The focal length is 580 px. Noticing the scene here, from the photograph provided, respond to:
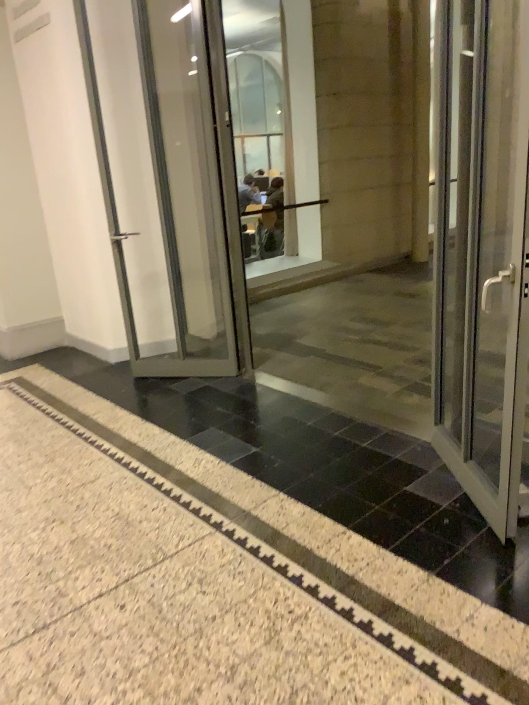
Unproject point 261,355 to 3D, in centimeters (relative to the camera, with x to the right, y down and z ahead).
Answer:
(-1, 8, 455)

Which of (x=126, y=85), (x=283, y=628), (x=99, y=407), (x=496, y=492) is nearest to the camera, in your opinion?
(x=283, y=628)

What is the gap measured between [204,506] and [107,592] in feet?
1.99

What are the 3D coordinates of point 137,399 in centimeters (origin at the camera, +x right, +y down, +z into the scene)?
(-84, 37, 391)

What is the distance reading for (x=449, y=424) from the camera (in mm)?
2842

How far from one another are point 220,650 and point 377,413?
186 cm

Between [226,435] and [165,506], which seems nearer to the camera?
[165,506]

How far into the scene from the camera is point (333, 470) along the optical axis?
112 inches

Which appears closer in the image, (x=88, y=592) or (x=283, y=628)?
(x=283, y=628)

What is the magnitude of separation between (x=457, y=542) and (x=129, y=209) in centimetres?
339

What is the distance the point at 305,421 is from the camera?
11.2ft

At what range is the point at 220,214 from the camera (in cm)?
408

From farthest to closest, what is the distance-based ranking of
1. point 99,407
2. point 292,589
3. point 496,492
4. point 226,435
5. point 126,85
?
point 126,85 → point 99,407 → point 226,435 → point 496,492 → point 292,589

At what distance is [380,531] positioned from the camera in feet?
7.77

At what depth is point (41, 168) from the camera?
470 centimetres

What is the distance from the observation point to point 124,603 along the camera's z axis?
2090 mm

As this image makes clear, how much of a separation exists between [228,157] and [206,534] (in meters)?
2.56

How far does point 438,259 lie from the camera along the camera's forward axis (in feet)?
8.73

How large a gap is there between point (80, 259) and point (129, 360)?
992 millimetres

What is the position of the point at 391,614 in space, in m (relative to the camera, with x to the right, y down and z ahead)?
(0.43, 0.90, 1.94)

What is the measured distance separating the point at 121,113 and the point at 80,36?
0.66m

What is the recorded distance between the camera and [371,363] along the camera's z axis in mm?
4230
